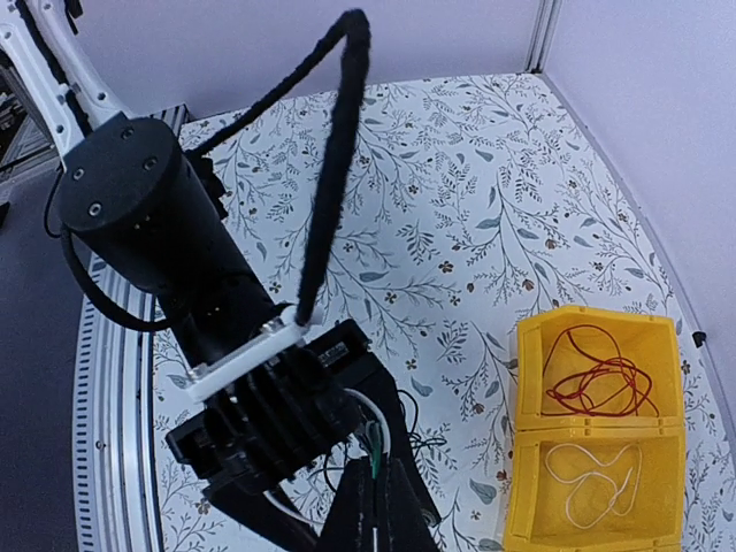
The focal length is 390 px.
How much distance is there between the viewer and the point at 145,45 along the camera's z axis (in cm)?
53.7

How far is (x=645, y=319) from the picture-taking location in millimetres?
342

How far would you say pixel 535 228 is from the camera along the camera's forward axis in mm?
496

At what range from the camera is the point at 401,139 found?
0.584 meters

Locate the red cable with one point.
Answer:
[592,370]

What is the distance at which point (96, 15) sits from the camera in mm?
454

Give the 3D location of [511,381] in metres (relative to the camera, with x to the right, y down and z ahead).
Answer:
(0.156, 0.119, 0.402)

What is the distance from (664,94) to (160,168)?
609 millimetres

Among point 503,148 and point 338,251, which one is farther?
point 503,148

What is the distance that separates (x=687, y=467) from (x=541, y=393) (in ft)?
0.811

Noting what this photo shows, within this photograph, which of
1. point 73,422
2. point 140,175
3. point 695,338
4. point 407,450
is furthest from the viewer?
point 695,338

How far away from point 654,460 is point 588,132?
535mm

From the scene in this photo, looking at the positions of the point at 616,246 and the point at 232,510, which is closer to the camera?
the point at 232,510

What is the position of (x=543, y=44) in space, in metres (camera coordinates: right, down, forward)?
(0.355, -0.468, 0.654)

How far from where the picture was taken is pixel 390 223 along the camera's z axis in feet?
1.664

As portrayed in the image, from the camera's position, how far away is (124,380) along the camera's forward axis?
1.362 ft

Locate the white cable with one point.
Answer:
(587, 477)

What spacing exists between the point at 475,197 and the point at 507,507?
39.4cm

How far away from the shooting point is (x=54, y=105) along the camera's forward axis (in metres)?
0.178
